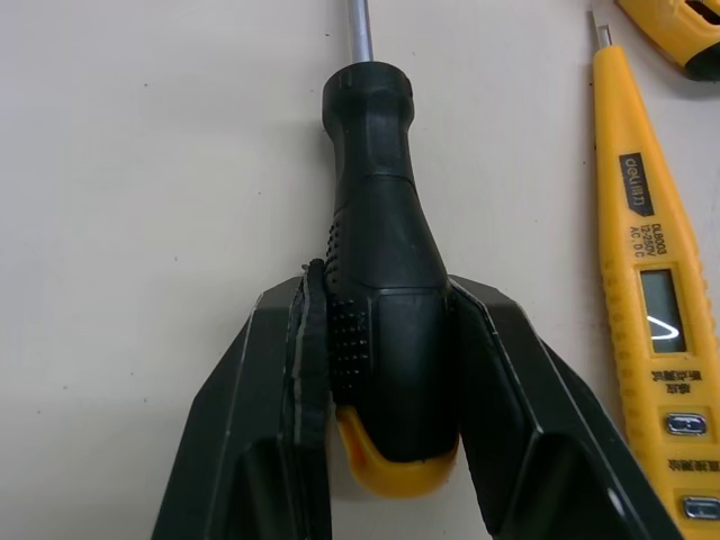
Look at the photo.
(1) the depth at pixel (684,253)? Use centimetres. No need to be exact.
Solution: roughly 10 centimetres
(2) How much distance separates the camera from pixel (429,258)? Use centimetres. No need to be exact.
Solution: roughly 8 centimetres
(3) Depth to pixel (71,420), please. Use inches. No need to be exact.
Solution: roughly 4 inches
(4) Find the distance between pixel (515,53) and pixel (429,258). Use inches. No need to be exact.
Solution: roughly 3 inches
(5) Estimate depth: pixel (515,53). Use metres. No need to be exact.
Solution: roughly 0.13 metres
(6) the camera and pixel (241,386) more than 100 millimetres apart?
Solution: no
